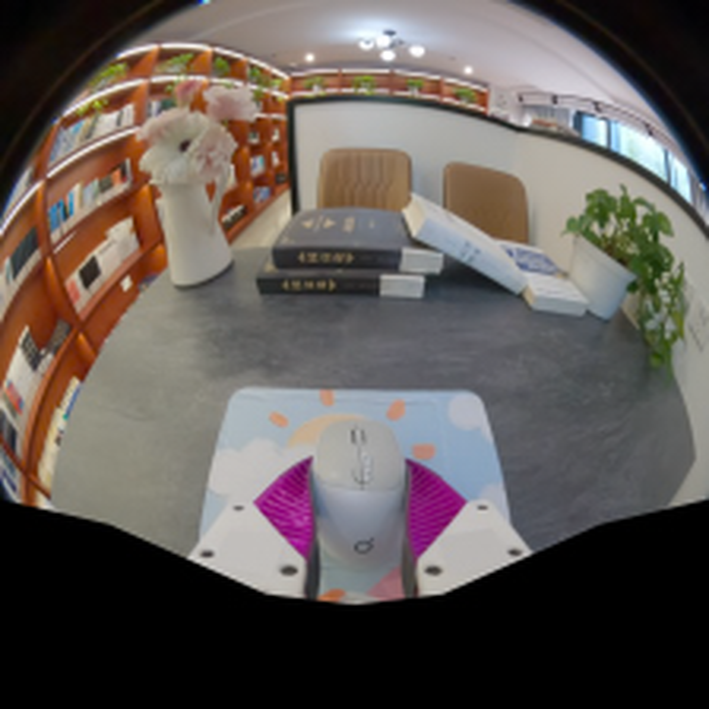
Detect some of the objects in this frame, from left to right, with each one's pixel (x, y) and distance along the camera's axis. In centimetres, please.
1. white vase: [194, 238]; 37.0 cm
2. pink flower: [213, 150]; 25.7 cm
3. light blue mouse pad: [264, 432]; 23.4 cm
4. black hardcover book: [314, 238]; 36.5 cm
5. black hardcover book: [349, 283]; 36.8 cm
6. brown chair: [368, 178]; 103.2 cm
7. white book: [428, 223]; 32.9 cm
8. brown chair: [489, 200]; 84.5 cm
9. white book: [542, 292]; 35.8 cm

